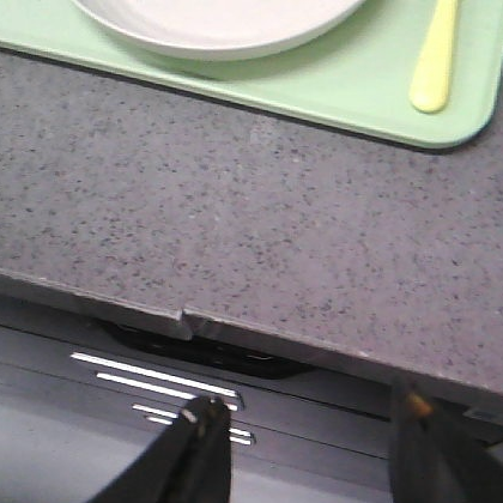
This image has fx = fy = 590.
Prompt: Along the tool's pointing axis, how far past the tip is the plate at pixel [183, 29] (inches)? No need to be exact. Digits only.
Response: 12

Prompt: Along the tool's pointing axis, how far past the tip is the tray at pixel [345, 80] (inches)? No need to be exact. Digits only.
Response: 11

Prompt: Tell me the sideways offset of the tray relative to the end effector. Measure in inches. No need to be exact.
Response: right: 1

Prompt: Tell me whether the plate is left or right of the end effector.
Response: left

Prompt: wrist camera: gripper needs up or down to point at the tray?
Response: up

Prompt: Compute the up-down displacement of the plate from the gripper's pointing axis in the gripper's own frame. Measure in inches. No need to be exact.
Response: up: 3

